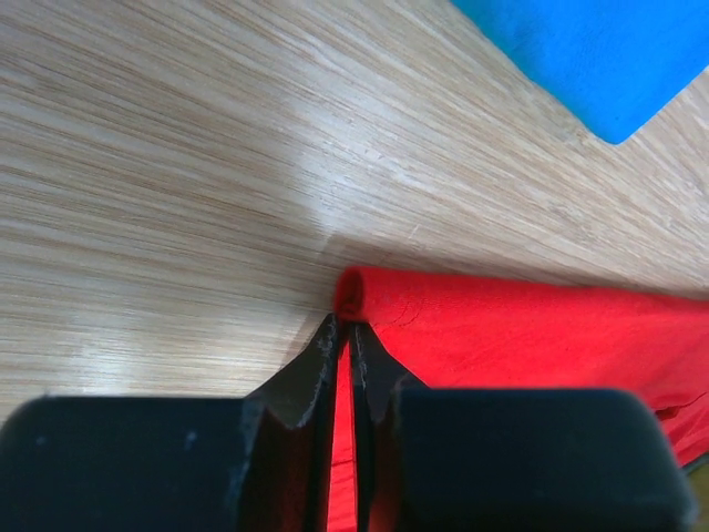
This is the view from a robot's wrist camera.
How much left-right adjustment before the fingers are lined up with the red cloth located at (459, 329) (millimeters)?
Best guess: 46 mm right.
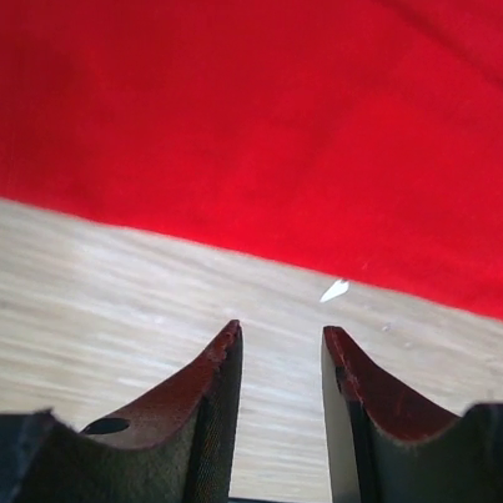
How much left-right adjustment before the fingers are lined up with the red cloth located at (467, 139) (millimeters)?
Best guess: 70 mm right.
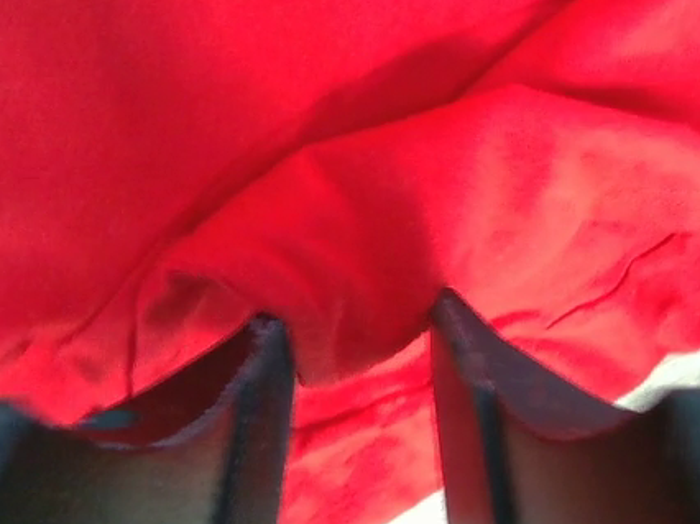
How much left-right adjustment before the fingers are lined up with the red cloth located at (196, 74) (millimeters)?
Best guess: 31 mm left.
